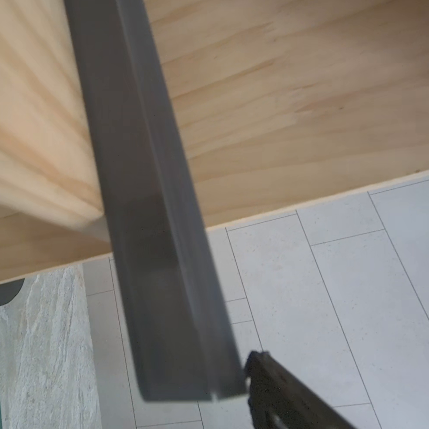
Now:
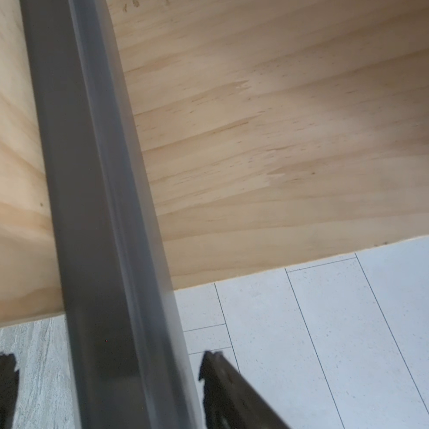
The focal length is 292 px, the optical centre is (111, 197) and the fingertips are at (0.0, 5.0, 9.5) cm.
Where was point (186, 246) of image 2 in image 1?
[212, 186]
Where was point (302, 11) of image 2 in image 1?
out of view
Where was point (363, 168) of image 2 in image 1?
[395, 99]
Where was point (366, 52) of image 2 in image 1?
out of view
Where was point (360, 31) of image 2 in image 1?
out of view
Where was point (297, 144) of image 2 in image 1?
[325, 81]
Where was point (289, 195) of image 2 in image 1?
[316, 131]
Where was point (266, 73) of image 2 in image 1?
[292, 13]
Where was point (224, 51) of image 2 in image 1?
out of view
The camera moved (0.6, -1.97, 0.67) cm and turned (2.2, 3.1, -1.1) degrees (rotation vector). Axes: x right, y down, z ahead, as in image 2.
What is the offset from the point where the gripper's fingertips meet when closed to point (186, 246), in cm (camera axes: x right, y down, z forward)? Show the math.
Same point in image 1: (212, 186)
Lens distortion: small, but non-square pixels can throw off triangulation
Estimated depth ≈ 13.5 cm
Right of the camera ≈ 3.5 cm
Down from the camera ≈ 2.1 cm
From the fingertips = (right, down, depth) - fingertips = (3.5, 2.1, 13.5) - (0.0, 5.0, 9.5) = (3.5, -2.9, 4.0) cm
If I closed now, would that point be between the fingertips? no
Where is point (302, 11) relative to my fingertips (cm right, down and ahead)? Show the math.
Same point in image 1: out of view, so can't triangulate
Estimated depth ≈ 14.2 cm
Right of the camera ≈ 9.3 cm
Down from the camera ≈ -8.5 cm
From the fingertips = (right, down, depth) - fingertips = (9.3, -8.5, 14.2) - (0.0, 5.0, 9.5) = (9.3, -13.5, 4.7) cm
If I closed now, would that point be between the fingertips? no
